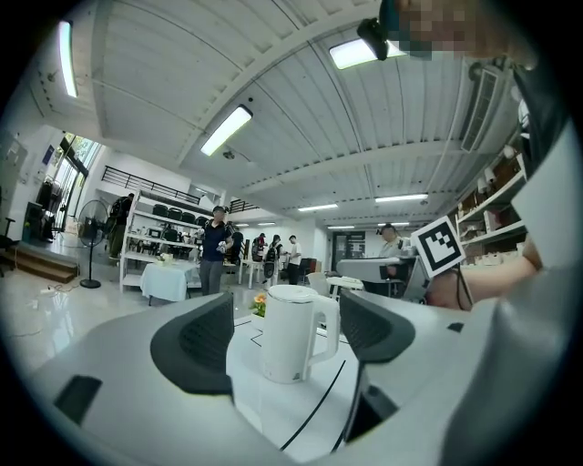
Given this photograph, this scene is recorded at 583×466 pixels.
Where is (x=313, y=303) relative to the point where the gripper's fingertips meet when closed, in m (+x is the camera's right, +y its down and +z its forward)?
(0.046, 0.115, 0.175)

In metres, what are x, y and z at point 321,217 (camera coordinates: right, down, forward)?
(1.223, -0.470, 5.253)

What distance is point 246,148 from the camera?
2213 millimetres

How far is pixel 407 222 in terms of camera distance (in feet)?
13.23

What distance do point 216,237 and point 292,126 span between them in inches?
77.76

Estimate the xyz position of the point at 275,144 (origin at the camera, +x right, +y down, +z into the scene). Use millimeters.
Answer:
(-237, -1429, 2088)

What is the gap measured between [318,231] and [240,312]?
12.798 ft

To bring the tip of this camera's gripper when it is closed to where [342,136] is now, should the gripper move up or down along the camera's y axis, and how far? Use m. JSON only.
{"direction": "up", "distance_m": 1.441}

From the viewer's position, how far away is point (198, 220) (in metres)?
2.56

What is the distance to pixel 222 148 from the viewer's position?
2197mm

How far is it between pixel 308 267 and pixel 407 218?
159.51 inches

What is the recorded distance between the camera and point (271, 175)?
3065 millimetres

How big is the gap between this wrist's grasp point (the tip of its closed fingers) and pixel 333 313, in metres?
0.22

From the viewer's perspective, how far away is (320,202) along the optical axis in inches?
169.64

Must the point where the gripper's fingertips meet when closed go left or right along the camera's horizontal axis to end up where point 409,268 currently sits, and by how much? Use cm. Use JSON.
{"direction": "right", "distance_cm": 15.7}

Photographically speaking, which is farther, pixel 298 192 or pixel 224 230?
pixel 298 192

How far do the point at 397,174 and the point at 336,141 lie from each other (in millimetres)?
1552

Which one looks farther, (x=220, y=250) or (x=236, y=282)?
(x=236, y=282)

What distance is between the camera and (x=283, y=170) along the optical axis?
283.6cm

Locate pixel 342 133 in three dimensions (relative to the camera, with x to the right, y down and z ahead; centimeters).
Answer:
(77.7, -140.1, 169.2)

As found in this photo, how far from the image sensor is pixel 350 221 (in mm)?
5099

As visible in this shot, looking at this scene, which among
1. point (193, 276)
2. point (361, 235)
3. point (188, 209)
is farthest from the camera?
point (361, 235)

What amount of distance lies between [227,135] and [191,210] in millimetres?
1976

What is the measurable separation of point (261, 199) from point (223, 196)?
1.34m

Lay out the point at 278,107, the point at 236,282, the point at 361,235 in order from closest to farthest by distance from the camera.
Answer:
the point at 278,107 → the point at 236,282 → the point at 361,235

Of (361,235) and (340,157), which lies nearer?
(340,157)

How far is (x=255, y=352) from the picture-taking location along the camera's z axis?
0.35 m
